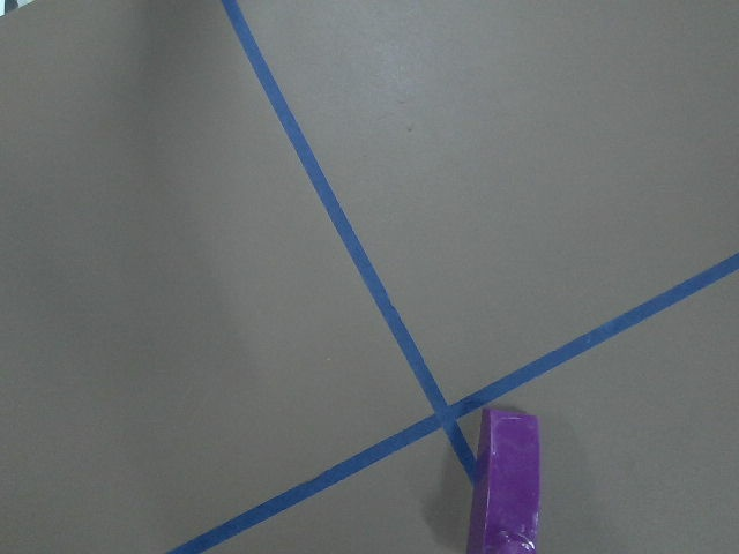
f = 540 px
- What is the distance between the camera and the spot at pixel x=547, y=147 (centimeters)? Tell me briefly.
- Roughly 37.6cm from the viewpoint.
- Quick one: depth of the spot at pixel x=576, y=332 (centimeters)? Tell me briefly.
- The spot at pixel x=576, y=332 sits about 35.8cm away.
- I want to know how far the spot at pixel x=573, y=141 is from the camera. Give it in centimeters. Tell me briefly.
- About 37.7cm.
